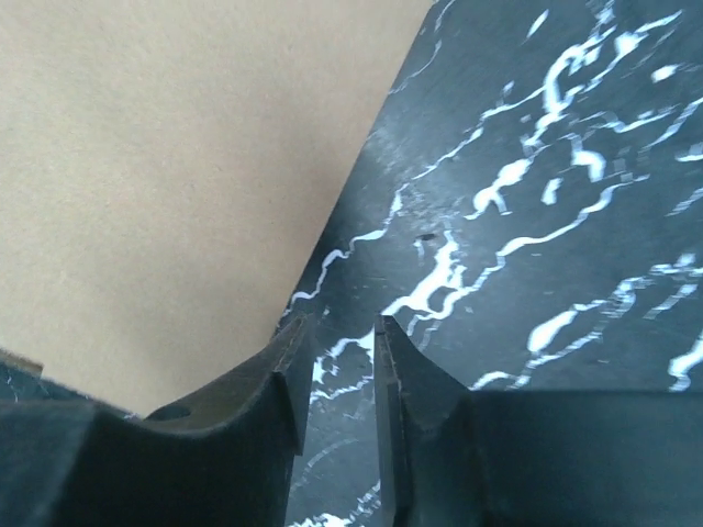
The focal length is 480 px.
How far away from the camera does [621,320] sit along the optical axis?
0.218 metres

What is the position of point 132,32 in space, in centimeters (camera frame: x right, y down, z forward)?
(-6.7, -7.1, 14.7)

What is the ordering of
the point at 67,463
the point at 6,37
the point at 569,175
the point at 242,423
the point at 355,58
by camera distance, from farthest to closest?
the point at 569,175 > the point at 355,58 > the point at 6,37 > the point at 242,423 > the point at 67,463

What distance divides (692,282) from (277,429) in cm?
21.2

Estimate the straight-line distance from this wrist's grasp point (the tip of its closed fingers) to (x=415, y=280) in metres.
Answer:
0.072

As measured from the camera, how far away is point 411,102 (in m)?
0.198

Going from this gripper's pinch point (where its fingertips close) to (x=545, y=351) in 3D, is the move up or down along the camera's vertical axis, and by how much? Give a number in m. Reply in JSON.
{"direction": "down", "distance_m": 0.022}

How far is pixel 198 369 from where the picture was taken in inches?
6.13

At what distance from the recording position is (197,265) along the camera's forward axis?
0.150 meters

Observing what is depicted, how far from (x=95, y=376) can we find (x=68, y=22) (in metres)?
0.107

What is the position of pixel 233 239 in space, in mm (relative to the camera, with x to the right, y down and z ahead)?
(-39, -8, 159)

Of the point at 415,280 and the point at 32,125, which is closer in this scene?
the point at 32,125

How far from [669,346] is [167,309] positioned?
0.732 ft

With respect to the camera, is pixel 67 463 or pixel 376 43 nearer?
pixel 67 463

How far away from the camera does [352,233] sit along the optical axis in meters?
0.208

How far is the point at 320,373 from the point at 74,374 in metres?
0.101

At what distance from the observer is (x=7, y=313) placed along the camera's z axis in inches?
5.80

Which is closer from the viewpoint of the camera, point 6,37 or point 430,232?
point 6,37

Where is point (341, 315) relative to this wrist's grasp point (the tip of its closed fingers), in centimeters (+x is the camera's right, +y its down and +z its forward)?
(-0.2, 0.4, 6.5)

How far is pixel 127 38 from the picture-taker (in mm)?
147

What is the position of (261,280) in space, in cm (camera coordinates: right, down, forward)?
(-3.0, 0.6, 16.1)

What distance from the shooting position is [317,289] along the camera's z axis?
0.213 m

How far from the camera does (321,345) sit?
0.217 meters

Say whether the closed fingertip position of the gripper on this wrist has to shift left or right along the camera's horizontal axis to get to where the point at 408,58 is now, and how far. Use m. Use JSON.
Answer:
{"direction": "right", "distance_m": 0.026}

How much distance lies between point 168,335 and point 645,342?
21.0 cm

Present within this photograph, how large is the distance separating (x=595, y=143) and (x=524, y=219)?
1.75 inches

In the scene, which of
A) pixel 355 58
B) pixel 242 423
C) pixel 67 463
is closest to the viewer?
pixel 67 463
